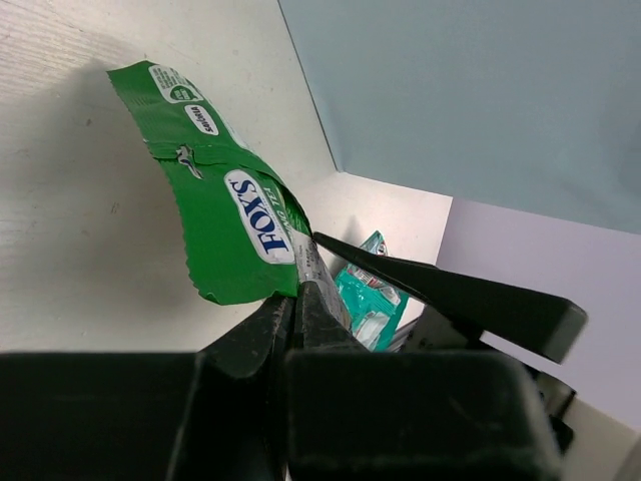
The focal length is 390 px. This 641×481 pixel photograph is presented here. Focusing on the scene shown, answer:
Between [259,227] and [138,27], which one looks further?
[138,27]

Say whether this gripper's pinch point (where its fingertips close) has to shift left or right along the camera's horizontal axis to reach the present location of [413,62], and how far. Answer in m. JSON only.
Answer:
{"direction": "right", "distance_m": 0.069}

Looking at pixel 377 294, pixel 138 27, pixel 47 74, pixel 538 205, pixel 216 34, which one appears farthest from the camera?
pixel 377 294

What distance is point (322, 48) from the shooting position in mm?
277

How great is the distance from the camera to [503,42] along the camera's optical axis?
208 millimetres

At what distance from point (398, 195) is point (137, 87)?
0.396 meters

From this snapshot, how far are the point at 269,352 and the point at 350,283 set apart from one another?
35.2 cm

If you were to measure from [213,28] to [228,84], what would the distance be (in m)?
0.033

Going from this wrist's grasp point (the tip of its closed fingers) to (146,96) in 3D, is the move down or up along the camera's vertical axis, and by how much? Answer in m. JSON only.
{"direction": "up", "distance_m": 0.081}

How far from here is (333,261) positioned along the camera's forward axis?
1.389ft

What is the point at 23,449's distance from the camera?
30 mm

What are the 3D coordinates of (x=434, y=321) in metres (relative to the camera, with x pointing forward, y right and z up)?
(0.211, 0.065, -0.041)

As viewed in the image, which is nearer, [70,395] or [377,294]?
[70,395]

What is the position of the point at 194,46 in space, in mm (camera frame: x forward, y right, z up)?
(223, -68, 113)

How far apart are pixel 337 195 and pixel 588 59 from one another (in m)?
0.237

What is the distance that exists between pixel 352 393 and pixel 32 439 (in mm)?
25

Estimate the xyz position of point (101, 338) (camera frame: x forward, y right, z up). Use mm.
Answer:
(226, -123, -54)

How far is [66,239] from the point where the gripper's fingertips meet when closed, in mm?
128

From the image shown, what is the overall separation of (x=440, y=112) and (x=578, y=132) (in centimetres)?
8.3

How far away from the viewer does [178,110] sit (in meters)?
0.165

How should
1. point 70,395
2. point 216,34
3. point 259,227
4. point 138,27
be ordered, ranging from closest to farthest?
point 70,395, point 259,227, point 138,27, point 216,34

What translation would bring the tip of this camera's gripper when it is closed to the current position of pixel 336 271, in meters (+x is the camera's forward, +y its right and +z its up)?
(0.284, 0.031, -0.013)

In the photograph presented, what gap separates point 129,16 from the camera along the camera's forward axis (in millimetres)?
190

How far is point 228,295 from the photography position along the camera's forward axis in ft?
0.417

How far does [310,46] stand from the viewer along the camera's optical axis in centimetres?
28.1

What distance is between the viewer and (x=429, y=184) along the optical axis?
330 millimetres

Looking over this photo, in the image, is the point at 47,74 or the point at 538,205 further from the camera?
the point at 538,205
